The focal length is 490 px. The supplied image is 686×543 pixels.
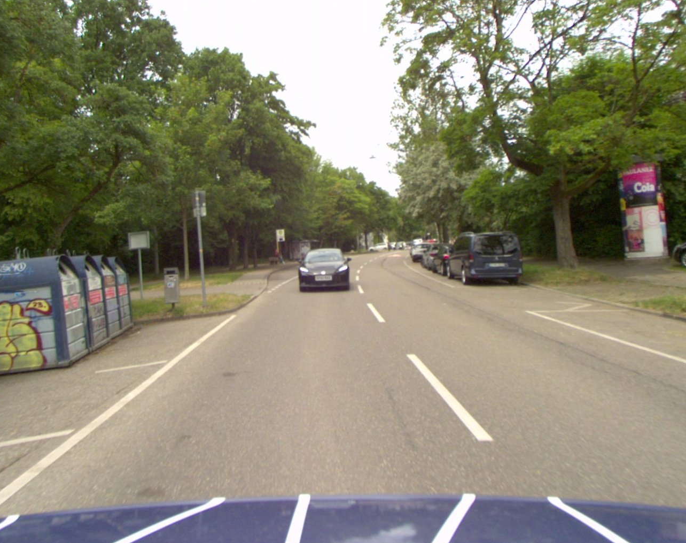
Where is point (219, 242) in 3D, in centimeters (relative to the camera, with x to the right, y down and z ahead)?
(-1285, -297, 4917)

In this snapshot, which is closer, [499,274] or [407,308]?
[407,308]

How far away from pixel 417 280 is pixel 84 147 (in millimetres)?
15916

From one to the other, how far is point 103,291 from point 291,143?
27.5 m

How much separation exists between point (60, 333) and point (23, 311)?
59 cm

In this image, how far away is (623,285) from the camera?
15986 mm

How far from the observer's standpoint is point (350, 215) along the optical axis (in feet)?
249

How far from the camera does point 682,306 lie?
1088 cm

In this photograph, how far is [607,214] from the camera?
74.4ft

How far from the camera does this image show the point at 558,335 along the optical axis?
9.36 meters

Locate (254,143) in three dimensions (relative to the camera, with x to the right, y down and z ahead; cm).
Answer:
(-685, -970, 3601)

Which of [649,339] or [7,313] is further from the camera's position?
[649,339]

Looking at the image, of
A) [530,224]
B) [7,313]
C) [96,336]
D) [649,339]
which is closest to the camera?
[7,313]

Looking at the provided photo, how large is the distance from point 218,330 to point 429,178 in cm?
2507

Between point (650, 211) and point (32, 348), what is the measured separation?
809 inches

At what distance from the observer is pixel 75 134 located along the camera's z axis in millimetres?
12265

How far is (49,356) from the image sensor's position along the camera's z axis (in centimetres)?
779

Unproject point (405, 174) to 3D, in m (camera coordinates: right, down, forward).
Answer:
(4.56, -7.40, 37.00)

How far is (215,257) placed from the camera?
47.8 m

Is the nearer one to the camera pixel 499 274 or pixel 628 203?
pixel 499 274

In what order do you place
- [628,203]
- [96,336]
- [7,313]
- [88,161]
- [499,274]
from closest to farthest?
1. [7,313]
2. [96,336]
3. [88,161]
4. [499,274]
5. [628,203]

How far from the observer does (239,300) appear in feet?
46.9

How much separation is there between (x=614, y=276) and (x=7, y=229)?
88.8ft
